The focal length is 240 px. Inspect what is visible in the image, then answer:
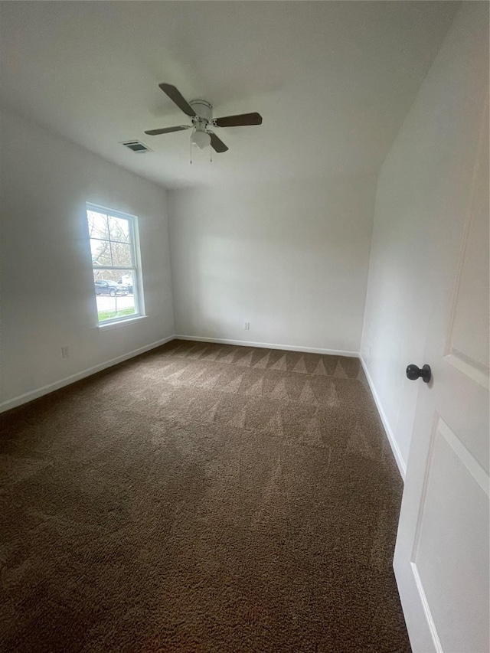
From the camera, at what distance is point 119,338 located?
11.4 feet

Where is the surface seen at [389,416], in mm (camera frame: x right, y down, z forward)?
(1186, 743, 2010)

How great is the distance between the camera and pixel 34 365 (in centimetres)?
247

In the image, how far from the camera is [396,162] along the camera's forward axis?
91.7 inches

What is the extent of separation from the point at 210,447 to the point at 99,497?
2.39 ft

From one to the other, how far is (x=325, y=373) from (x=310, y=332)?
0.90 meters

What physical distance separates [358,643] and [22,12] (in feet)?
10.7

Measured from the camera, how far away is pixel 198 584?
1.04m

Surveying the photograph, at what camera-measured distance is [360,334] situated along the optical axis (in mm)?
3752

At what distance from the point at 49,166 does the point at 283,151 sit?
244 centimetres

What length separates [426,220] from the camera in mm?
1474

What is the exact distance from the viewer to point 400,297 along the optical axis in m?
1.92

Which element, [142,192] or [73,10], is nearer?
[73,10]

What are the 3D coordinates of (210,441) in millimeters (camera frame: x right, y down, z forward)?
(-274, 902, 1920)

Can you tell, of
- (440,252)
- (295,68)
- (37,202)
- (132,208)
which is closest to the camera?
(440,252)

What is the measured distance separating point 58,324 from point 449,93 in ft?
11.8

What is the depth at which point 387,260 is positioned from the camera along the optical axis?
2.47 meters

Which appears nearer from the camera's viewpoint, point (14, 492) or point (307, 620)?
point (307, 620)

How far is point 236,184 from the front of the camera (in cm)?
379

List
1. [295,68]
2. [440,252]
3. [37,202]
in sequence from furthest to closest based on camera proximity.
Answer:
[37,202] → [295,68] → [440,252]

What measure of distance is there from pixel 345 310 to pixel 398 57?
272cm

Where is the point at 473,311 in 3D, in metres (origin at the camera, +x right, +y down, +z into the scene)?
(0.60, -0.04, 0.65)
